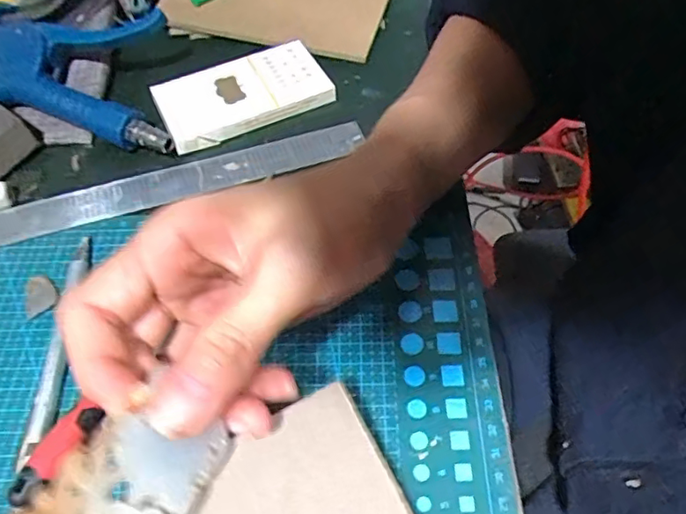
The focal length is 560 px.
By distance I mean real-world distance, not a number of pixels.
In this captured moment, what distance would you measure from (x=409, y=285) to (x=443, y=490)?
3.79 inches

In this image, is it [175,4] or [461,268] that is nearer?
[461,268]

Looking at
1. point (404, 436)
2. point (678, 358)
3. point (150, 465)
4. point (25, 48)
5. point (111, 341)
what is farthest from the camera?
point (25, 48)

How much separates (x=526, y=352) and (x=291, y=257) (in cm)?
28.7

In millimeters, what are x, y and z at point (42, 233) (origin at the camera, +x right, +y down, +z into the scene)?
(-166, -13, 310)

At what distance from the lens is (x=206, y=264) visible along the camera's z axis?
0.632ft

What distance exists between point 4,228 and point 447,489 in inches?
10.61

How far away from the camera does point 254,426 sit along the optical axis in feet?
0.581

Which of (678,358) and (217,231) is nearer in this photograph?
(217,231)

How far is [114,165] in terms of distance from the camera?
0.335m

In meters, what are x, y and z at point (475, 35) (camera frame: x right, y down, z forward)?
(0.072, -0.120, 0.304)

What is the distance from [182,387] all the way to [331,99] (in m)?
0.248

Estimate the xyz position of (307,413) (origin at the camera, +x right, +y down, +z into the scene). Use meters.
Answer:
(-0.012, 0.055, 0.198)

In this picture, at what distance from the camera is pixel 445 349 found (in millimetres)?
259

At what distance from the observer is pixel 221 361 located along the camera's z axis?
0.163 m

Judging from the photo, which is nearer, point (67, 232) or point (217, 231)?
point (217, 231)

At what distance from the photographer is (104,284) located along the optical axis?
182 millimetres

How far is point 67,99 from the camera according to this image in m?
0.344

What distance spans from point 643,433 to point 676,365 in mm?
38

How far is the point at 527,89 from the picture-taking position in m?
0.320

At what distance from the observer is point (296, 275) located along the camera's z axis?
17.3 cm

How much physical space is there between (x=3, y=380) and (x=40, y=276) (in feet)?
0.185

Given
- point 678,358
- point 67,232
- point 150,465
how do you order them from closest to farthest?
point 150,465 < point 678,358 < point 67,232
